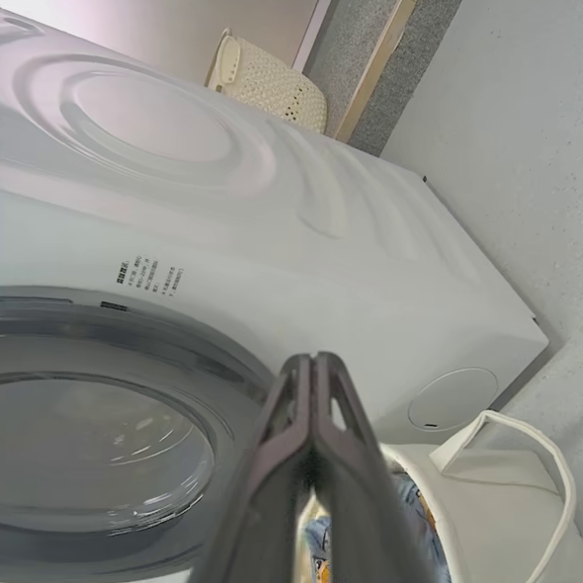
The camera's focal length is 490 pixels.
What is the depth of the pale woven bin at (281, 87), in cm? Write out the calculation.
Actual span: about 24.6 cm
Endpoints: (215, 57), (326, 108)
Span in pixels = sqrt((326 - 215)^2 + (108 - 57)^2) = 122 px
Depth = focal length * actual span / span in pixels = 490 * 24.6 / 122 = 98.8 cm
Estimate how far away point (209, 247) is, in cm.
38.6
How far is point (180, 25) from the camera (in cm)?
112.6
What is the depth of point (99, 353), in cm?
37.8
